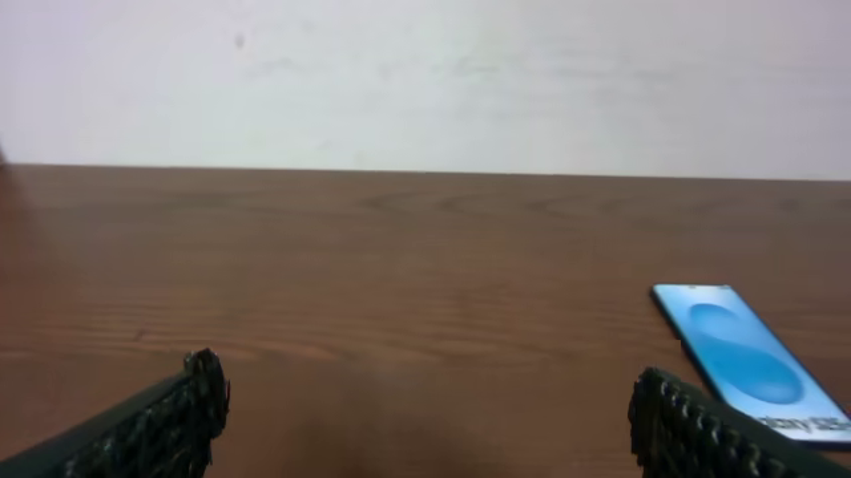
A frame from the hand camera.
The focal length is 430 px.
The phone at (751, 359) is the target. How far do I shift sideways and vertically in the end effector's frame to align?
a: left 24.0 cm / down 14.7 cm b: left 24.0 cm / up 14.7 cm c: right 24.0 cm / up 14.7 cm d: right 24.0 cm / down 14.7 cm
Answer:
d
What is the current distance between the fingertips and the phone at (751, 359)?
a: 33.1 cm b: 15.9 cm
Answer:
a
